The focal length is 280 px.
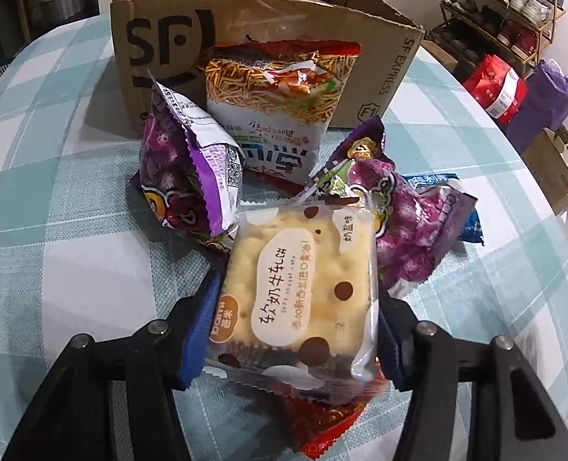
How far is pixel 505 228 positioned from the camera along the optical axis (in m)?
0.243

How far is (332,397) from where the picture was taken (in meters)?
0.081

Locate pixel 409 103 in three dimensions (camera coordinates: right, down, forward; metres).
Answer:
(0.167, -0.166, 0.318)

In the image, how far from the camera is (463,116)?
341 millimetres

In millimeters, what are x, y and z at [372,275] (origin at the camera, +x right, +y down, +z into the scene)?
(30, 16, 93)

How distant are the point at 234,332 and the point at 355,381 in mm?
43

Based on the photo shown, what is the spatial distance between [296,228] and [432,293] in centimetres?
14.4

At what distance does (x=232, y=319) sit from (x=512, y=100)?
1360 millimetres

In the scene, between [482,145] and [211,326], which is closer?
[211,326]

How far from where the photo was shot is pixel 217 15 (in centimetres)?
12.1

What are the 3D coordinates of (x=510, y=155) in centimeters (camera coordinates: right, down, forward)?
(35.6, -10.8, 32.4)

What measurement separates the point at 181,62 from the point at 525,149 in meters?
1.893

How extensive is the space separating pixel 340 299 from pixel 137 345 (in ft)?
0.210

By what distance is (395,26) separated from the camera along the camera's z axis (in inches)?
5.35

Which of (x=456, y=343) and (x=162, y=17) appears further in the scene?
(x=162, y=17)

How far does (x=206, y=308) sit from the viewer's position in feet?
0.290

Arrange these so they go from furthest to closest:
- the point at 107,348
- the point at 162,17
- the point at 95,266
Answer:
1. the point at 95,266
2. the point at 162,17
3. the point at 107,348

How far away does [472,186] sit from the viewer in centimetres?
26.3

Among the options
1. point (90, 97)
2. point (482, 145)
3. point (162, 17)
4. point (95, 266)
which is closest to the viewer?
point (162, 17)

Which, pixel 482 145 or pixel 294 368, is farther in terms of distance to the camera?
pixel 482 145

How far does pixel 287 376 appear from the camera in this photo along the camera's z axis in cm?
8.1

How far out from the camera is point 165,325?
76 millimetres

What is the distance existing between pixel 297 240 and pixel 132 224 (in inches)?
5.14
